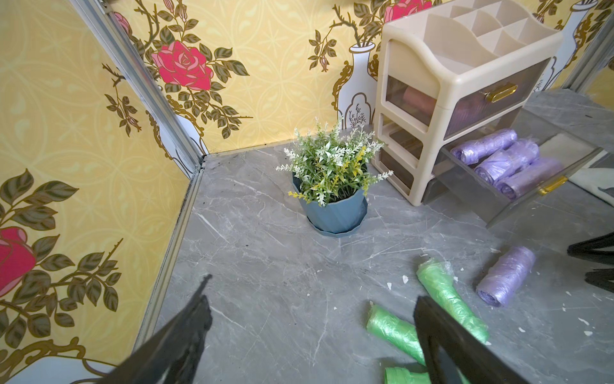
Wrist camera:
**Question:** Which of point x=240, y=44 and the shut top drawer at x=481, y=109 is at the greater distance from the camera? Use a full sentence.
**Answer:** Seen from the camera, of point x=240, y=44 and the shut top drawer at x=481, y=109 the further one is point x=240, y=44.

**Question:** what is distance of point x=423, y=326 to the camera
Tell me briefly.
**Answer:** The distance from the camera to point x=423, y=326 is 3 in.

**Question:** What's farther from the viewpoint: point x=328, y=269 or point x=141, y=180? Use a full sentence.
**Answer:** Of point x=328, y=269 and point x=141, y=180, the one with the larger depth is point x=141, y=180.

**Question:** what depth is point x=64, y=82 at
Tell me briefly.
**Answer:** From the lens, point x=64, y=82 is about 14 in away.

**Question:** For the log: distance between point x=64, y=82 and the shut top drawer at x=481, y=109? Use a full sentence.
**Answer:** Going straight from point x=64, y=82 to the shut top drawer at x=481, y=109 covers 27 in.

**Question:** How far from the camera would you say point x=139, y=324 is? Tell me briefly.
**Answer:** In camera coordinates, point x=139, y=324 has a depth of 16 in.

